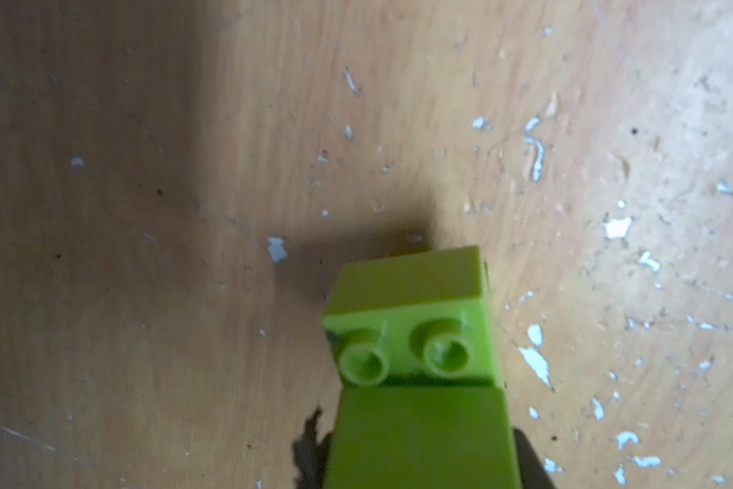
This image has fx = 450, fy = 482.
The TCP reaches the lime green studded plastic brick near (406, 321) after a tool-frame translation of 0.2 cm to the left, 3.5 cm up and 0.1 cm back.
